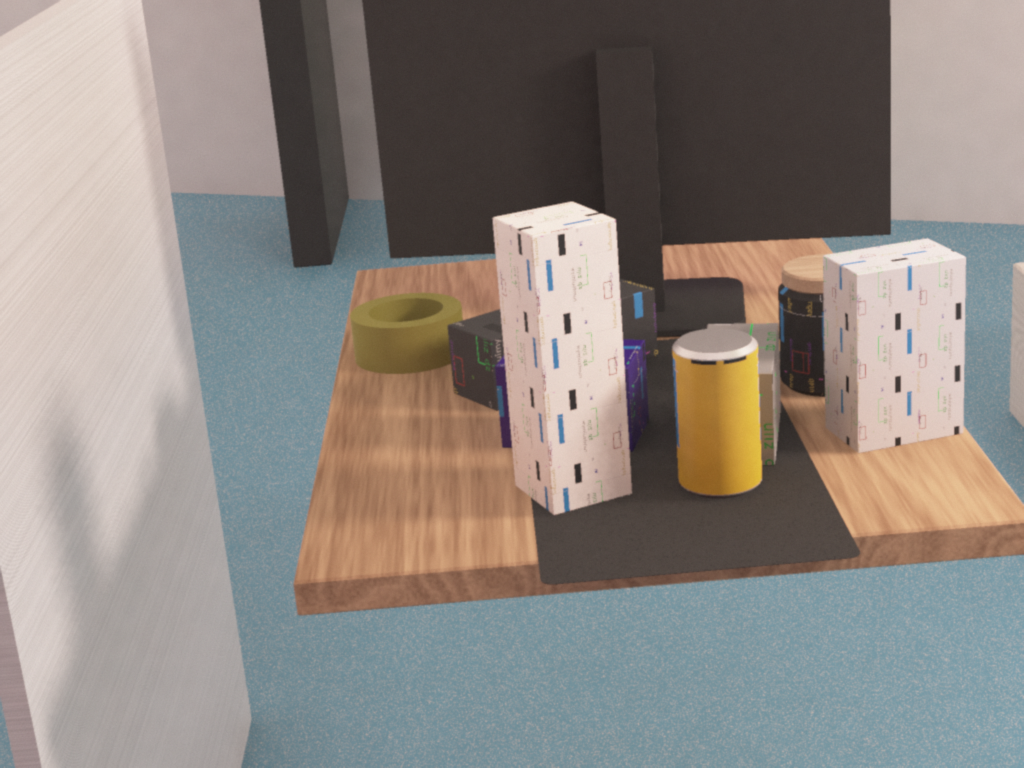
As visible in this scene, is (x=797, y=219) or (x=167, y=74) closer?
(x=797, y=219)

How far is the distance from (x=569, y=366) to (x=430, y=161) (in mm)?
518

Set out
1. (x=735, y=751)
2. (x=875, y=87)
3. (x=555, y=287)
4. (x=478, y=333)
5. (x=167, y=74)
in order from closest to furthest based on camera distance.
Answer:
(x=555, y=287) < (x=478, y=333) < (x=875, y=87) < (x=735, y=751) < (x=167, y=74)

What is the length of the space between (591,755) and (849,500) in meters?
0.89

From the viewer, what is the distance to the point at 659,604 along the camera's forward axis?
8.040 feet

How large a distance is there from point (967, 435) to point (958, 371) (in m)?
0.06

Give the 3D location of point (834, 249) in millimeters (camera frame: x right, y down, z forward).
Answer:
(776, -324, 4055)

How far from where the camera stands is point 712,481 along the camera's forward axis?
52.01 inches

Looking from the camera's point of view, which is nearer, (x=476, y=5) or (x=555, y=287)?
(x=555, y=287)

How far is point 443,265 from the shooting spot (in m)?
2.01

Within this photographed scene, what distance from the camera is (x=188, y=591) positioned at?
6.230 feet

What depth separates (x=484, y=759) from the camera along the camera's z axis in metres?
2.11

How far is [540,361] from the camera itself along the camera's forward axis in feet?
4.21

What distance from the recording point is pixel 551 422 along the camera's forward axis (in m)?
1.30

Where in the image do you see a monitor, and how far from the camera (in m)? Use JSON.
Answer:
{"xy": [634, 126], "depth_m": 1.681}

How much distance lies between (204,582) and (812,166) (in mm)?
860

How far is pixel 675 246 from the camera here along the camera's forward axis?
2008mm

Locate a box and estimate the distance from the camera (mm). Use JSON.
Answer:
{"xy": [894, 344], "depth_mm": 1367}

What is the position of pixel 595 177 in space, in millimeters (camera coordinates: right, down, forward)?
(86, -212, 1731)
